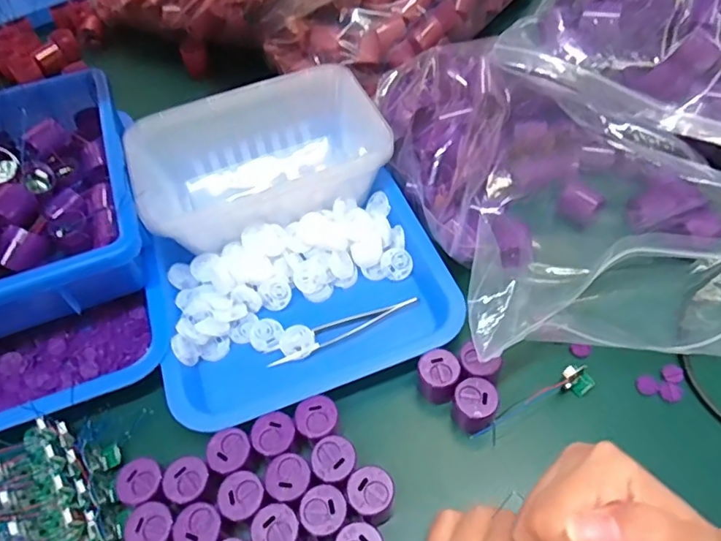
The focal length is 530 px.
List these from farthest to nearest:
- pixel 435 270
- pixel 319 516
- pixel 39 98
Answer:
pixel 39 98 > pixel 435 270 > pixel 319 516

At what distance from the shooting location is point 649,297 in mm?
408

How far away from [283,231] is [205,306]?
0.09 metres

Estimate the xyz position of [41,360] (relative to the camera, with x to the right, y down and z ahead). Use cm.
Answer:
(-25.2, 7.1, 41.9)

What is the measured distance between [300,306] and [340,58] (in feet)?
0.85

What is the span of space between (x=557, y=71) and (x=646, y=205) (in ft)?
0.44

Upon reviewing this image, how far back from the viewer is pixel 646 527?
0.19 m

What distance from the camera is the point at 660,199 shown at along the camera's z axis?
44.6cm

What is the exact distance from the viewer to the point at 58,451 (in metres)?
0.36

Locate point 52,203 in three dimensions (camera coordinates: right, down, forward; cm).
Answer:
(-24.8, -5.4, 42.8)

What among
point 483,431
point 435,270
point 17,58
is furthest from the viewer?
point 17,58

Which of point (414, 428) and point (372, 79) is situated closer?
point (414, 428)

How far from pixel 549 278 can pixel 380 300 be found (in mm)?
135

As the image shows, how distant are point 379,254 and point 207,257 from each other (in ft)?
0.48

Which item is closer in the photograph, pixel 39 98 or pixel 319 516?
pixel 319 516

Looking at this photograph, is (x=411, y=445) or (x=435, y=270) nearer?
(x=411, y=445)

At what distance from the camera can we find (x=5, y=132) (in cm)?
50.6

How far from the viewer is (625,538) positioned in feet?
0.61

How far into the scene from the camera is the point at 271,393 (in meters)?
0.40

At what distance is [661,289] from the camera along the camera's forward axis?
41.4cm

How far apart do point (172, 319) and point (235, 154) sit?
0.19 metres

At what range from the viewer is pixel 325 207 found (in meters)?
0.46

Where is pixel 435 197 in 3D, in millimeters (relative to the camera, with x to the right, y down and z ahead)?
(60, -59, 427)
